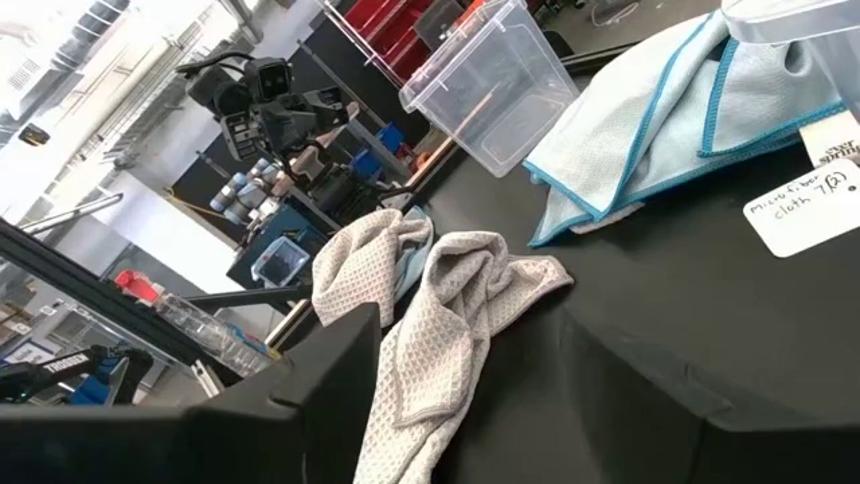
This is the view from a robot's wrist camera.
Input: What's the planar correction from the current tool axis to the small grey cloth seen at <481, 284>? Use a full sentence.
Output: Move the gripper 32 mm to the right and 106 mm down.
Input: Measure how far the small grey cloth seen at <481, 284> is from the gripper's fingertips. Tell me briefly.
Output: I'd put it at 264 mm.
